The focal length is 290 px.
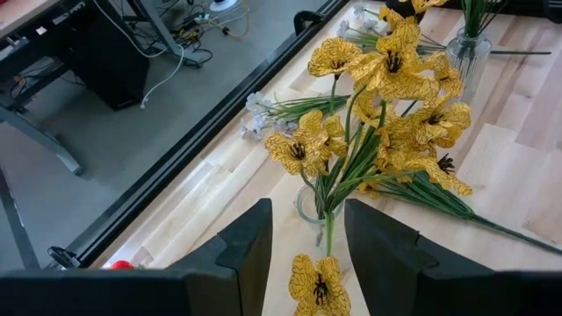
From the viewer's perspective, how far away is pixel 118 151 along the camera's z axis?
2000 mm

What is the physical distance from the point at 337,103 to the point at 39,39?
2.299 m

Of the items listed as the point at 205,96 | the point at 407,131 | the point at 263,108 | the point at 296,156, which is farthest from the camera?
the point at 205,96

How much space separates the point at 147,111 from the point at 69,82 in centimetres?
125.0

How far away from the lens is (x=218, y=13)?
2777 mm

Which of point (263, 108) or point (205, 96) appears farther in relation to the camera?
point (205, 96)

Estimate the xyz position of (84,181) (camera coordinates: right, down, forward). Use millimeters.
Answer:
(-1350, 140, 1914)

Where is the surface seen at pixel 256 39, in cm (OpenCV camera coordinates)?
(-21.9, -99.1, 232.8)

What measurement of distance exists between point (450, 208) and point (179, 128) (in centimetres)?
187.5

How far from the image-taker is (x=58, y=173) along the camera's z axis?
2.043 m

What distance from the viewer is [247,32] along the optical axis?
2428 millimetres

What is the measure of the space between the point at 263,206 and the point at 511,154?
435 mm

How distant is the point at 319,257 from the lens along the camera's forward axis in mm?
380

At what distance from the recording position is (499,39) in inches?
20.26

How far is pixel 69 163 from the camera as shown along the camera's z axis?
1933 mm

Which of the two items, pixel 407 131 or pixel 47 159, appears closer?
pixel 407 131

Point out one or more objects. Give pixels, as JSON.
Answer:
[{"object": "yellow vase", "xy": [317, 209]}]

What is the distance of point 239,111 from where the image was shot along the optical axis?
593 mm
